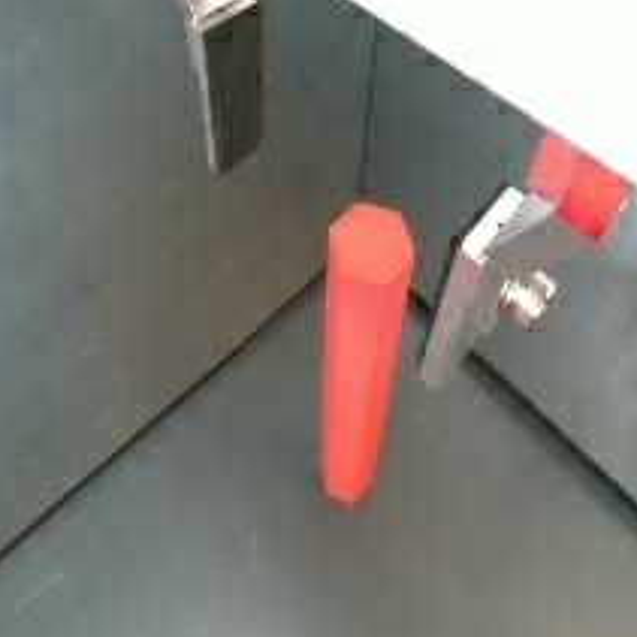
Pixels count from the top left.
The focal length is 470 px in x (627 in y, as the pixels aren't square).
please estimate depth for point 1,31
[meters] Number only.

0.255

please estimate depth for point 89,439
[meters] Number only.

0.281

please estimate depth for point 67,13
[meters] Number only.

0.272

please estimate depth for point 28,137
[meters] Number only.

0.262

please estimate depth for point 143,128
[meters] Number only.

0.294

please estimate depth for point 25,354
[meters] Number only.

0.263

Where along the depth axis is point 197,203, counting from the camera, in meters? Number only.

0.313

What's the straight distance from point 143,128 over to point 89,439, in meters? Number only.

0.149

